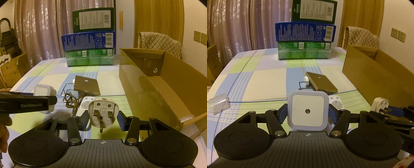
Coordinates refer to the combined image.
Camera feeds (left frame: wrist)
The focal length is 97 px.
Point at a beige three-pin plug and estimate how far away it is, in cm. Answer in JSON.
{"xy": [103, 111], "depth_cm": 13.5}
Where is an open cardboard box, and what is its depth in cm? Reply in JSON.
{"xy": [168, 82], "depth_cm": 35.3}
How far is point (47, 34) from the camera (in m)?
1.207
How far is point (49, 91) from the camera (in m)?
0.181
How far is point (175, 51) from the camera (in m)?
0.584
